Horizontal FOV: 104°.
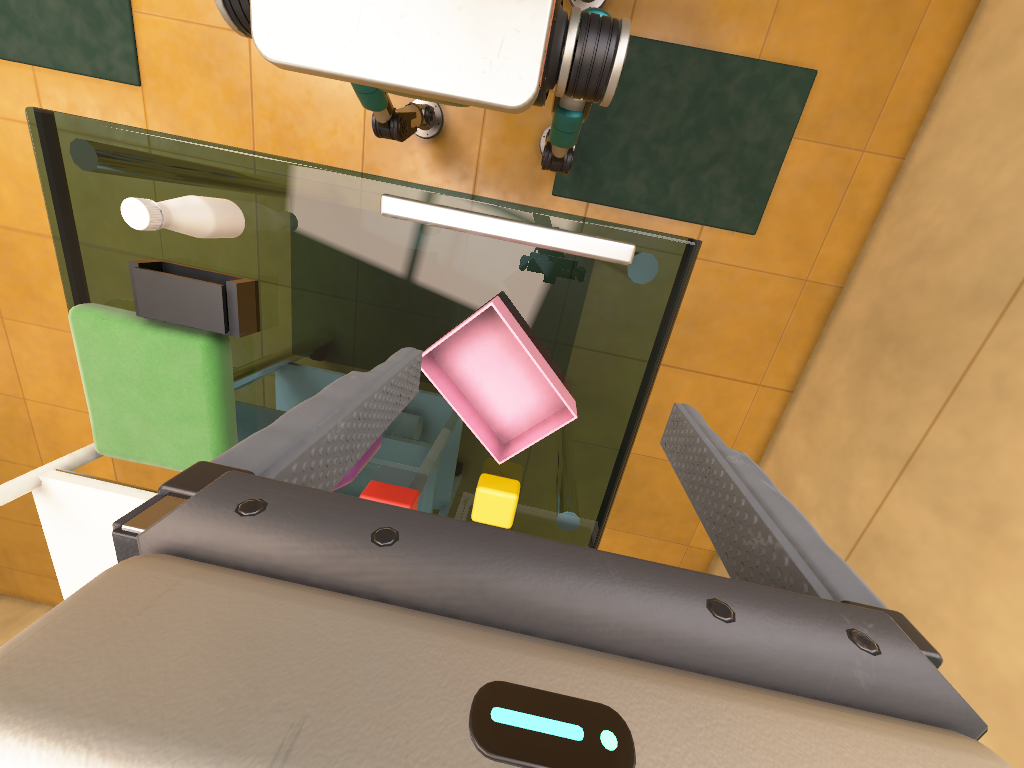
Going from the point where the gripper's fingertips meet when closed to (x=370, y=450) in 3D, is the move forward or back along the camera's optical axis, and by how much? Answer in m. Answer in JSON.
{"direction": "forward", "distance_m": 0.427}

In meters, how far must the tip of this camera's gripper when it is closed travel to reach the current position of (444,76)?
0.474

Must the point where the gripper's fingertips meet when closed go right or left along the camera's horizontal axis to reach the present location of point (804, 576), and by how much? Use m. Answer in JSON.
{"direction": "right", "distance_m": 0.055}

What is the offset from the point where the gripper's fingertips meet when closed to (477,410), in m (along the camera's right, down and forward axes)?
(-0.071, 0.036, 0.435)

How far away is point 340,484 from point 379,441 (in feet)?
0.370

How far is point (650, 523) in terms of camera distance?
1.538m

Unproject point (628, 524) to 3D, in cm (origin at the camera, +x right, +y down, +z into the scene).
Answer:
(44.9, 54.2, 154.9)

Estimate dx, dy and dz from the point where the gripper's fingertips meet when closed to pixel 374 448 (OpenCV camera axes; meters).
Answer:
(-0.238, 0.097, 0.442)

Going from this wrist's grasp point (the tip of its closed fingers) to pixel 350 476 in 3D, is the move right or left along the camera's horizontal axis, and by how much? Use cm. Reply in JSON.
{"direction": "left", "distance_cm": 25.0}

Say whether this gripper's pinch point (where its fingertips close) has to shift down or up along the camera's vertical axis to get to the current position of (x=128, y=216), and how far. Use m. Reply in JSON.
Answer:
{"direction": "up", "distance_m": 0.195}

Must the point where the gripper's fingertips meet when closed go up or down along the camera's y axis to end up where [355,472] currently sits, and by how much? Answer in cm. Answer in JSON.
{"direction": "down", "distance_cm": 12.3}

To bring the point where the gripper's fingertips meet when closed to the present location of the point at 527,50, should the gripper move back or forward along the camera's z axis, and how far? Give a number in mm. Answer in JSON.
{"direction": "forward", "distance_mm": 257}

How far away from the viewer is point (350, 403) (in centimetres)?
13.7

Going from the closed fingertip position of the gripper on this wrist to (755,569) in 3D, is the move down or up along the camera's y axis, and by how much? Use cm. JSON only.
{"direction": "down", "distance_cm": 4.6}

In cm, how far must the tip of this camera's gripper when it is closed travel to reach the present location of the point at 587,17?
55.5

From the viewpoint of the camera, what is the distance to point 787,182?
3.640ft

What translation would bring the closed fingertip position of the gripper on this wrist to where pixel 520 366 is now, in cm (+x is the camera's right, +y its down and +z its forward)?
(-0.3, -3.3, 40.3)

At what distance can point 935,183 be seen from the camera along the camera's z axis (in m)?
0.963
